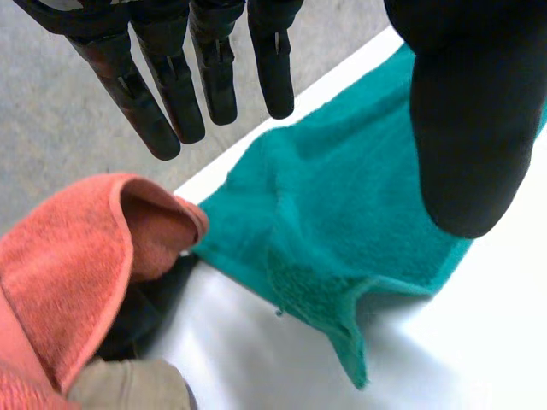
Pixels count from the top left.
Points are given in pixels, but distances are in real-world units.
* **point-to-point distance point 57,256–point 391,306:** 22.1 cm.
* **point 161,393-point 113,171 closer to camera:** Point 161,393.
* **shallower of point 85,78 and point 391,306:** Point 391,306.
